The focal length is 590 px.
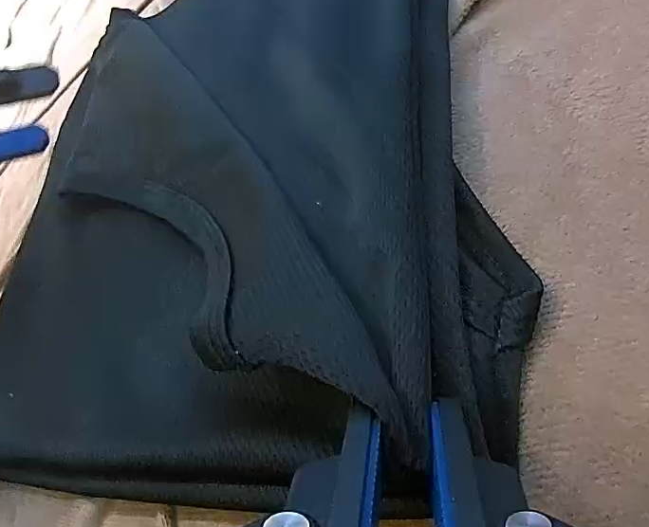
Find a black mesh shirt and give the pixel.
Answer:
(259, 195)

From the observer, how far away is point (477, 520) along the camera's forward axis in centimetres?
8.0

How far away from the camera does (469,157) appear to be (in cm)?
17.7

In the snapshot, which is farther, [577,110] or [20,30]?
[20,30]

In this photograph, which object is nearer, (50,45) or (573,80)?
(573,80)

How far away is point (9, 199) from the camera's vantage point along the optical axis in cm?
41.2

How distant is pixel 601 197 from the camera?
0.15 meters

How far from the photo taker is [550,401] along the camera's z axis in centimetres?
13.3

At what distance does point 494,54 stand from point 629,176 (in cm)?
7.0

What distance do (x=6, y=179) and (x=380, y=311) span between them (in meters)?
0.42

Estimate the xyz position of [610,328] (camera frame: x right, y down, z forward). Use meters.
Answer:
(0.067, 0.016, 0.132)

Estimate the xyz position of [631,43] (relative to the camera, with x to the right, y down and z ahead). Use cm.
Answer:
(9.4, -7.0, 16.4)

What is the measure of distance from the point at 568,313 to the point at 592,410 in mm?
25

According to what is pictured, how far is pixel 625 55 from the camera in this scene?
16.3cm

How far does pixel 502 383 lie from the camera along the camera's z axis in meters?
0.14

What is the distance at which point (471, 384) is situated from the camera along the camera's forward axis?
0.13 meters
